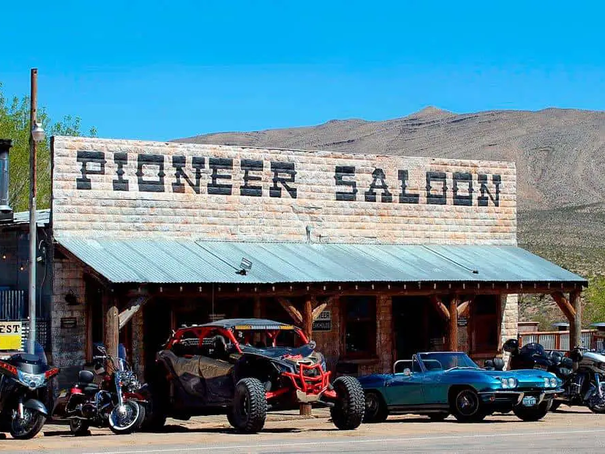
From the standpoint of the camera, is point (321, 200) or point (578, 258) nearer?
point (321, 200)

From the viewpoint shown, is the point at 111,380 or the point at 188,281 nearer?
the point at 111,380

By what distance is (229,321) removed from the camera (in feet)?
65.9

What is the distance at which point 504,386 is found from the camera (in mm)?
20687

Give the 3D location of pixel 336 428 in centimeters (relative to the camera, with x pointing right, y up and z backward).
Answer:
(54, -324, -1978)

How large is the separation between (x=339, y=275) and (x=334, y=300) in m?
2.71

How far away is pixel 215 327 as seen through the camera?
19.7m

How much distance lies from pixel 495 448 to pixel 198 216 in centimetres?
1270

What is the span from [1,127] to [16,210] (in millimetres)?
3148

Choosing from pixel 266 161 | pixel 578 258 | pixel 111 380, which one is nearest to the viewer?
pixel 111 380

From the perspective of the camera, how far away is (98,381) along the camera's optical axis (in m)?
22.8

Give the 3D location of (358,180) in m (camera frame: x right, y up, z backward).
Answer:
(1.33, 1.09, -29.03)

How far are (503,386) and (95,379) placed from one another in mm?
7900

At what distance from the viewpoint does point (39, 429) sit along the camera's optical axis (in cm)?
1759

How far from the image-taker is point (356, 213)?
94.8 ft

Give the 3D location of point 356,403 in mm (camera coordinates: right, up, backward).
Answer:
(835, -2714, -18953)

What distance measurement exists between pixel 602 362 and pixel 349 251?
6782 millimetres

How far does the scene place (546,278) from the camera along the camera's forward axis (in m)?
28.3

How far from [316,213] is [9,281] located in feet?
23.1

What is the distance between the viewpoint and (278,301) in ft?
83.9

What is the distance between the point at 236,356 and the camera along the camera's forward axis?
63.0 feet

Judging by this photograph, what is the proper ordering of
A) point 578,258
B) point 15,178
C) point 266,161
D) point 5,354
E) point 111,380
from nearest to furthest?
point 111,380, point 5,354, point 266,161, point 15,178, point 578,258
